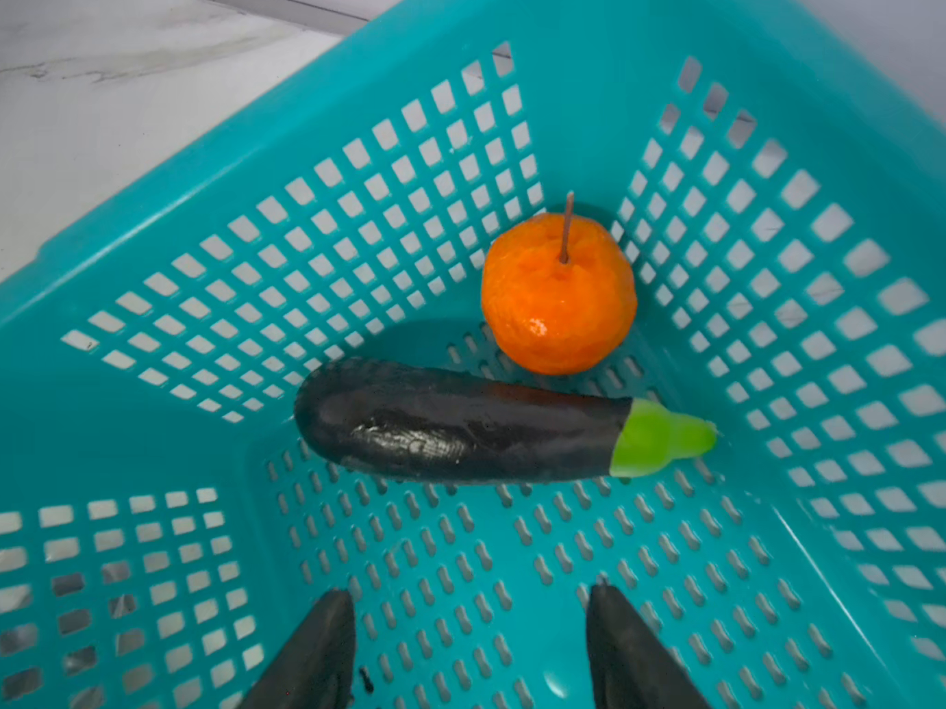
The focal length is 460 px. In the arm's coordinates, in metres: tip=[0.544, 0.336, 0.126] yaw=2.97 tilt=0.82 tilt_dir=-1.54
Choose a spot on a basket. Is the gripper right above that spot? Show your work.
Basket: pixel (101, 236)
Going straight down, the gripper lands at: (511, 566)
Offset right in the picture ≈ -0.102 m
Offset up in the picture ≈ 0.088 m
Picture right, in the arm's axes = (cos(yaw), sin(yaw)) = (cos(2.97), sin(2.97)) = (-0.985, 0.171)
Picture up, in the arm's axes = (-sin(yaw), cos(yaw)) = (-0.171, -0.985)
Move = offset right · picture right + offset up · picture up = -0.102 · (-0.985, 0.171) + 0.088 · (-0.171, -0.985) = (0.085, -0.104) m
Goal = tip + move = (0.544, 0.336) + (0.085, -0.104) = (0.629, 0.232) m
Distance to move = √(0.085² + (-0.104)²) = 0.134 m
Lined up (within 0.02 m)? 0.134 ≥ 0.02, so no
